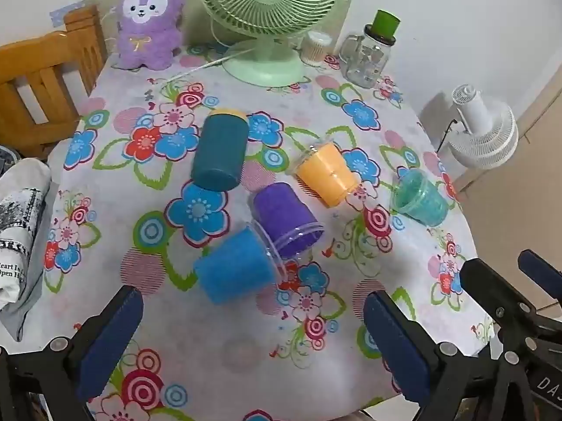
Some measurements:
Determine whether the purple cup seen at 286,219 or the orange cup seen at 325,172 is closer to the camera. the purple cup
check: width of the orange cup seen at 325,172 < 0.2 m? yes
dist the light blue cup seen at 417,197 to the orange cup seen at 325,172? 0.148 m
